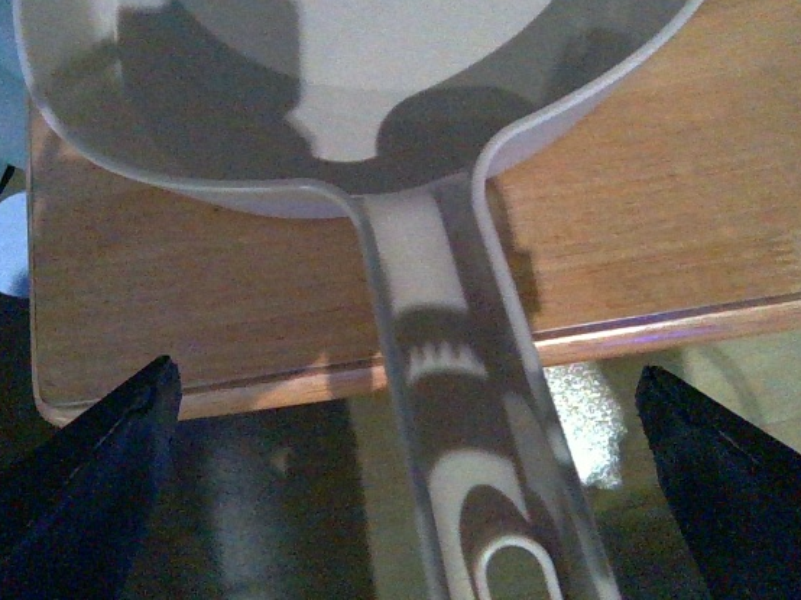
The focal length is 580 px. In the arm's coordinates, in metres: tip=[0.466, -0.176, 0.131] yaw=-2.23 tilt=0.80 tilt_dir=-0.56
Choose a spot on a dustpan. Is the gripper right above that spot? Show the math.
Dustpan: pixel (328, 35)
Where the gripper would land: (406, 387)
Offset right in the picture ≈ -0.029 m
Offset up in the picture ≈ 0.133 m
Picture right, in the arm's axes = (cos(yaw), sin(yaw)) = (cos(-2.23), sin(-2.23)) = (-0.612, -0.790)
Picture up, in the arm's axes = (-sin(yaw), cos(yaw)) = (0.790, -0.612)
Move = offset right · picture right + offset up · picture up = -0.029 · (-0.612, -0.790) + 0.133 · (0.790, -0.612) = (0.123, -0.058) m
New position = tip + move = (0.466, -0.176) + (0.123, -0.058) = (0.589, -0.234) m
Length of the move = √(0.123² + (-0.058)²) = 0.136 m
Lined up (within 0.02 m)? 0.136 ≥ 0.02, so no
